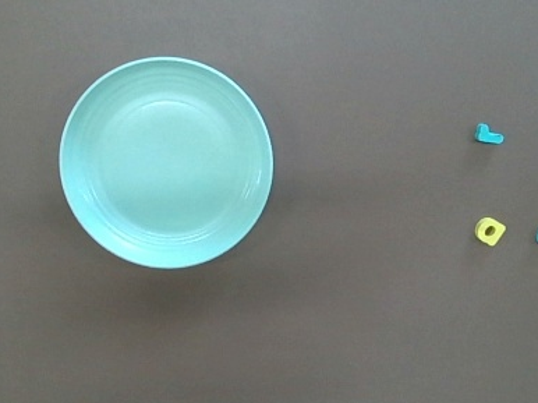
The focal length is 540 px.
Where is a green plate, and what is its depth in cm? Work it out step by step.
Pixel: (166, 155)
Edge pixels: (60, 162), (272, 162)
Size in the image = 272 - 60 = 212 px
Actual size ~ 19.7 cm
Distance = focal length * actual size / size in the image = 540 * 19.7 / 212 = 50.2 cm
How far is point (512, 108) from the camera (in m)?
0.519
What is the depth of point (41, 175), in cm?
52.8
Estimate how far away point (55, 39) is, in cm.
49.8
